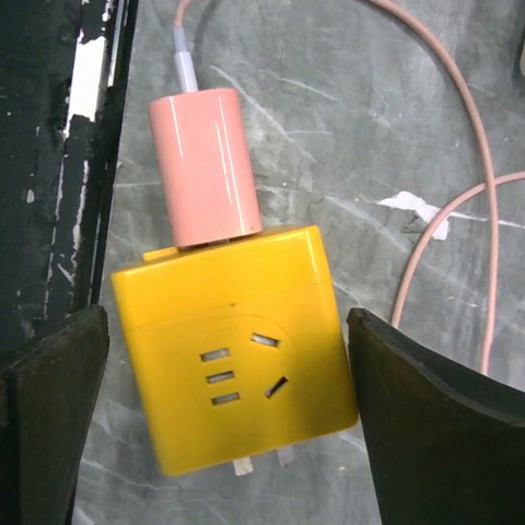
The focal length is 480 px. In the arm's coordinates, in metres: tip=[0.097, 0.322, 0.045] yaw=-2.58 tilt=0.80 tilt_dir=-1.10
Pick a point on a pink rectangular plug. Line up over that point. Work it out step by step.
Pink rectangular plug: pixel (198, 131)
Going straight down, the gripper lands at: (225, 319)
Gap right in the picture ≈ -0.008 m
Gap up in the picture ≈ 0.056 m
Picture right, in the arm's axes = (cos(yaw), sin(yaw)) = (cos(-2.58), sin(-2.58)) = (-0.846, -0.533)
Picture up, in the arm's axes = (-sin(yaw), cos(yaw)) = (0.533, -0.846)
Move = gap right × picture right + gap up × picture up = -0.008 × (-0.846, -0.533) + 0.056 × (0.533, -0.846) = (0.037, -0.043) m
New position = tip + move = (0.097, 0.322) + (0.037, -0.043) = (0.134, 0.279) m
Distance to move = √(0.037² + (-0.043)²) = 0.057 m
Lined up to begin with (within 0.02 m)? 0.057 ≥ 0.02, so no
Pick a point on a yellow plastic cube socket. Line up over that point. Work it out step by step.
Yellow plastic cube socket: pixel (226, 306)
Going straight down, the gripper lands at: (225, 319)
Gap right in the picture ≈ 0.000 m
Gap up in the picture ≈ 0.007 m
Picture right, in the arm's axes = (cos(yaw), sin(yaw)) = (cos(-2.58), sin(-2.58)) = (-0.846, -0.533)
Picture up, in the arm's axes = (-sin(yaw), cos(yaw)) = (0.533, -0.846)
Move = gap right × picture right + gap up × picture up = 0.000 × (-0.846, -0.533) + 0.007 × (0.533, -0.846) = (0.004, -0.006) m
New position = tip + move = (0.097, 0.322) + (0.004, -0.006) = (0.101, 0.316) m
Distance to move = √(0.004² + (-0.006)²) = 0.007 m
Lined up to begin with (within 0.02 m)? 0.007 < 0.02, so yes
